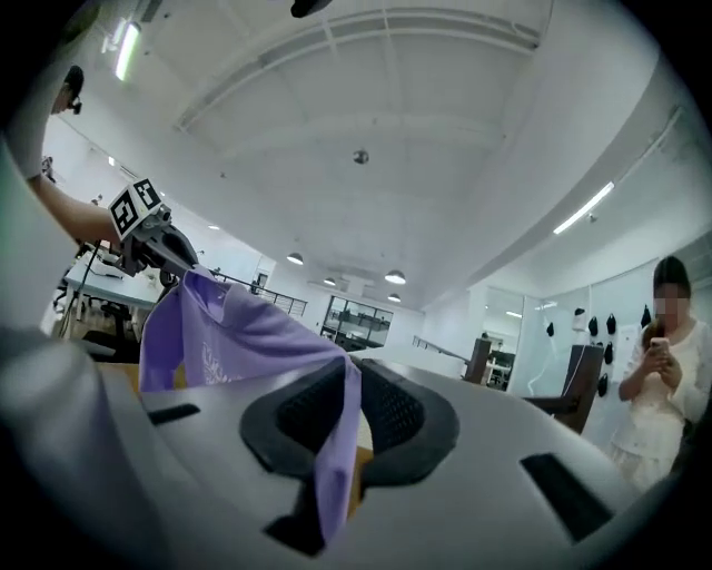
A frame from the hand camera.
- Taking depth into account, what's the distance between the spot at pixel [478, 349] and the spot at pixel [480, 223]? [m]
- about 1.734 meters
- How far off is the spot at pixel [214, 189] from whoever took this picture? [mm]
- about 3269 millimeters
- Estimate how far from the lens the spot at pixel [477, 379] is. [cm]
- about 151.0 centimeters
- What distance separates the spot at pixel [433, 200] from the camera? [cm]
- about 277.7 centimeters
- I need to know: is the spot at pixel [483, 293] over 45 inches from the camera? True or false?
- true
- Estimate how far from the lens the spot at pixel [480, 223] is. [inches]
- about 81.2 inches
